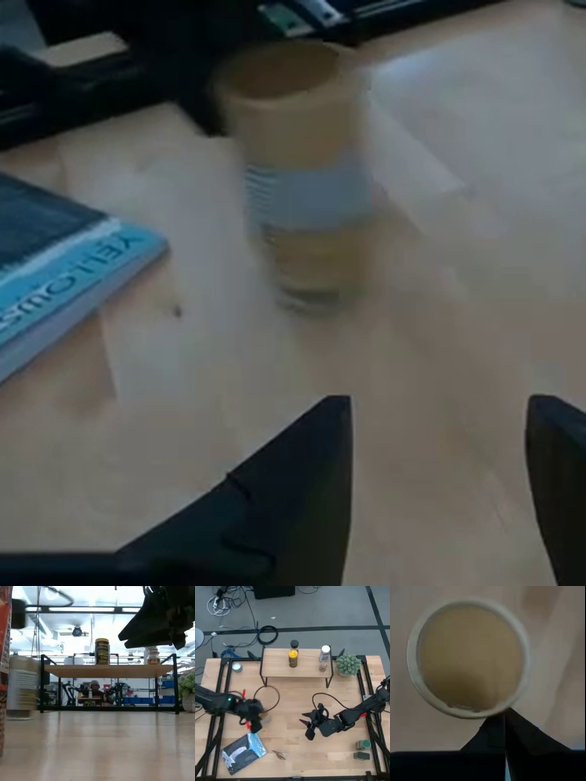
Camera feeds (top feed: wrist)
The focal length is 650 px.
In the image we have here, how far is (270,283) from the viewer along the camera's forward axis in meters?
0.346

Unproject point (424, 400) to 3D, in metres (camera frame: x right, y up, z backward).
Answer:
(0.056, -0.046, -0.272)

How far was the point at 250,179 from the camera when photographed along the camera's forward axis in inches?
10.88

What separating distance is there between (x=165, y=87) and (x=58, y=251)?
0.462 feet

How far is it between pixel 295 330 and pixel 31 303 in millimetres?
139

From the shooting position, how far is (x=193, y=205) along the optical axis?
412 millimetres

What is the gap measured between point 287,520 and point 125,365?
0.270 meters

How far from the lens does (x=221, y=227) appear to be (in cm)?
39.1

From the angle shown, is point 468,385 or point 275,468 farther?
point 468,385

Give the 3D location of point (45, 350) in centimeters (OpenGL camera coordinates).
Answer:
(-12.2, -2.9, -34.1)

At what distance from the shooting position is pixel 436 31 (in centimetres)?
54.4

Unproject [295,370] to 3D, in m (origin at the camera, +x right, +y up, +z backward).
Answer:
(0.002, -0.035, -0.299)

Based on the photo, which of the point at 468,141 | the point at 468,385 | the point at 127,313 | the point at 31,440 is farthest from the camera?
the point at 468,141

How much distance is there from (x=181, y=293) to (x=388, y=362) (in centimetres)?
12.2

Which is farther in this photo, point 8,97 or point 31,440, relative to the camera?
point 8,97

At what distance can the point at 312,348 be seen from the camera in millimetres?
307

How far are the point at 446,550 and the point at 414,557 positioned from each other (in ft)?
0.038

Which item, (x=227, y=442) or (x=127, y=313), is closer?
(x=227, y=442)

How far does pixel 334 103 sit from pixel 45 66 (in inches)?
12.98

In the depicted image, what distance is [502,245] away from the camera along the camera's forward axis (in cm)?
33.4

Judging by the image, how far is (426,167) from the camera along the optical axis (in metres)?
0.400

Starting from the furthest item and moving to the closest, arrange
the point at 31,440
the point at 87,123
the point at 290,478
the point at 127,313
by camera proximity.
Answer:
the point at 87,123, the point at 127,313, the point at 31,440, the point at 290,478

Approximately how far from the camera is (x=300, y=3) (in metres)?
0.543
